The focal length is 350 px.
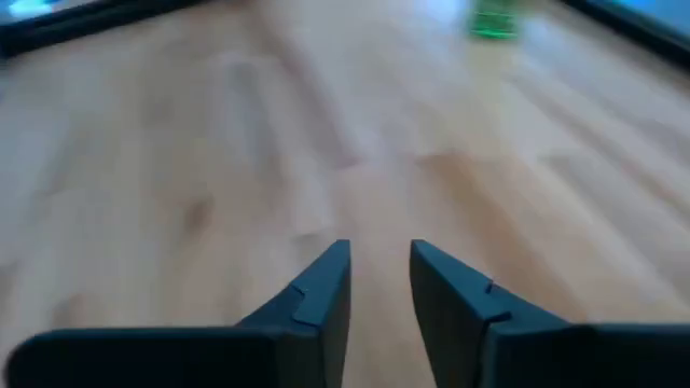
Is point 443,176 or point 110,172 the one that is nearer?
point 443,176

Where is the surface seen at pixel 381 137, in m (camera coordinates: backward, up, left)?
(-0.336, 0.055, -0.029)

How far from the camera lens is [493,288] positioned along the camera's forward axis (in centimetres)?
7.4

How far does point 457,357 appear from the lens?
71mm

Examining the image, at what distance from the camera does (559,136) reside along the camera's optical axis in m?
0.311

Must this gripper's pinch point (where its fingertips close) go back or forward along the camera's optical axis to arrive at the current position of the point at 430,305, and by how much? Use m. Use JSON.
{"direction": "back", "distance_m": 0.024}

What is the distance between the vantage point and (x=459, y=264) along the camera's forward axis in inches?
3.35

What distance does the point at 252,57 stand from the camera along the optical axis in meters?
0.451

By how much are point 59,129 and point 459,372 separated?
50.8 cm

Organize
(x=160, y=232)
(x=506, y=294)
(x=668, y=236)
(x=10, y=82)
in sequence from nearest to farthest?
(x=506, y=294)
(x=668, y=236)
(x=160, y=232)
(x=10, y=82)

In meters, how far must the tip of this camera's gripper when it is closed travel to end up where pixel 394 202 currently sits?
0.182

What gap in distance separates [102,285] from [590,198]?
1.276 ft

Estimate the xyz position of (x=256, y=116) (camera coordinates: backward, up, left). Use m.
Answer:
(-0.378, 0.084, 0.103)

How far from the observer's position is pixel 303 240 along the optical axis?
277 millimetres

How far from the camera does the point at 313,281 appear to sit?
7.5 centimetres

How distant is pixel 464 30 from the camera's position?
430 millimetres

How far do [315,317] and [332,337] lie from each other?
11mm

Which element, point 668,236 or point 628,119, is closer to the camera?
point 668,236

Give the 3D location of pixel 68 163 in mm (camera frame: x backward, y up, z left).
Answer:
(-369, 33, 301)

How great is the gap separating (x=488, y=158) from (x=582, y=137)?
0.088m

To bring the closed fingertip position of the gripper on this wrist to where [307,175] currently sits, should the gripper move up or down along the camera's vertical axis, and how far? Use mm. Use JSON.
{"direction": "up", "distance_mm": 36}

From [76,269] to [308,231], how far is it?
196mm

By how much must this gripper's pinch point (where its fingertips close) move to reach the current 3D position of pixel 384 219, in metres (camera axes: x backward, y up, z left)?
(-0.171, -0.002, -0.016)

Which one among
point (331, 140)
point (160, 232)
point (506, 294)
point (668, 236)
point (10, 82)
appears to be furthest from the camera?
point (10, 82)

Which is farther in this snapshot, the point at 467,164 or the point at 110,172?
the point at 110,172

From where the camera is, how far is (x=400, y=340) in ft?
0.737

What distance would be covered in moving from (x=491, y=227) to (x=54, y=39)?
0.687 metres
